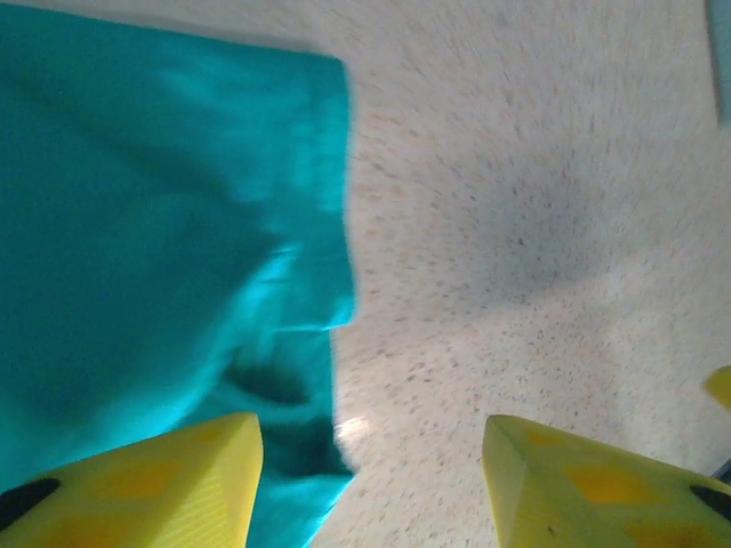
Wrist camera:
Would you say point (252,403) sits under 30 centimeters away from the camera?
yes
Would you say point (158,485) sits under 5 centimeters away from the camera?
no
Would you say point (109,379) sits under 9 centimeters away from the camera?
no
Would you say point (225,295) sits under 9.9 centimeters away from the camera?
no
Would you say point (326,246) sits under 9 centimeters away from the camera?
no
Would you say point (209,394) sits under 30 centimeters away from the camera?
yes
